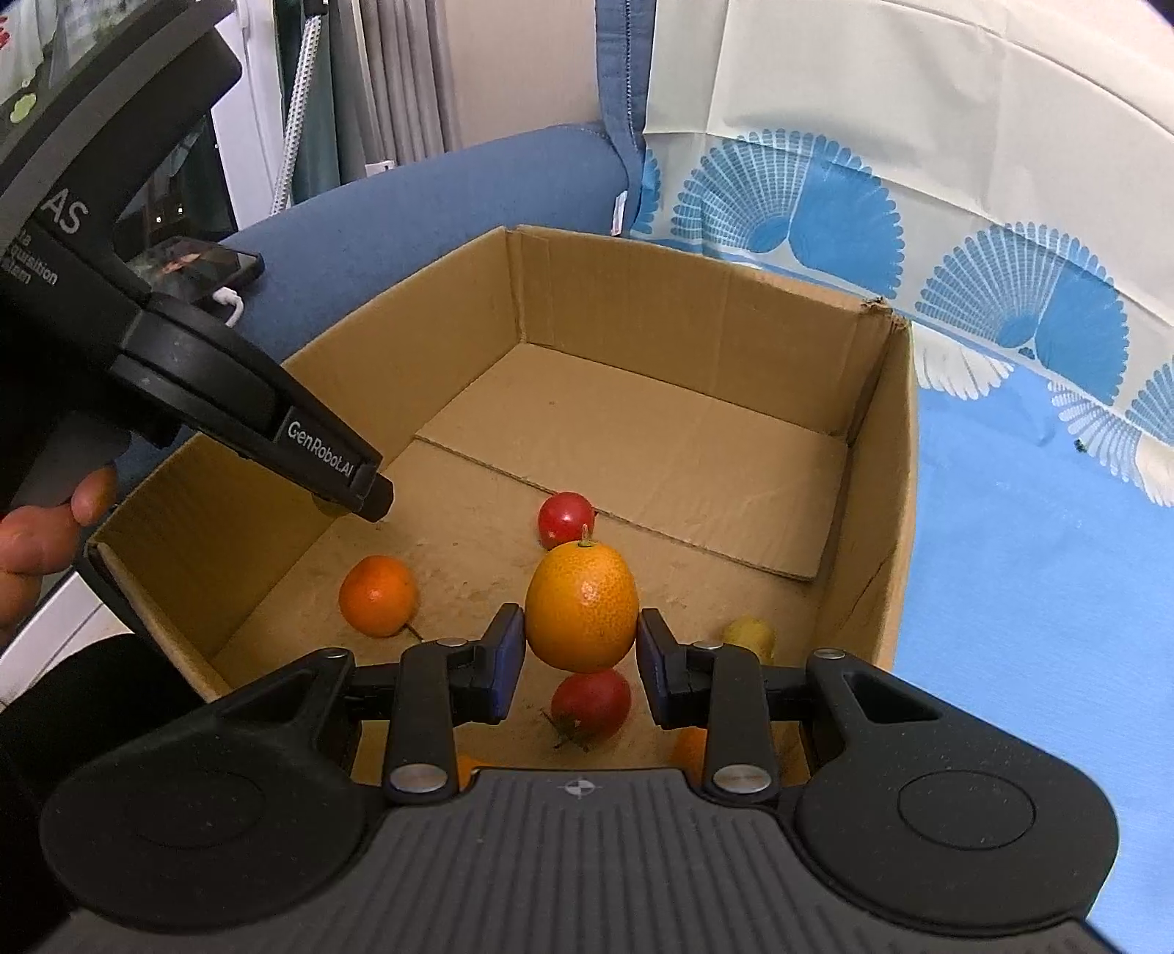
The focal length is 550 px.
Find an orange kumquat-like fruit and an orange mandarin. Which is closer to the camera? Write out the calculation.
Orange kumquat-like fruit: pixel (582, 606), depth ≈ 13.1 cm
Orange mandarin: pixel (378, 595), depth ≈ 23.3 cm
Comparison: 13.1 < 23.3
Closer to the camera: orange kumquat-like fruit
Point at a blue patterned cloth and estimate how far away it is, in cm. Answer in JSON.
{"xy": [1028, 588], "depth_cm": 27.8}
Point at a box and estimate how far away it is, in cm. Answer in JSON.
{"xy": [899, 470], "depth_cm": 19.5}
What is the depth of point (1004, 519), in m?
0.320
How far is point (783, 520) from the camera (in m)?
0.297
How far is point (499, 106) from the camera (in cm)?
81.1
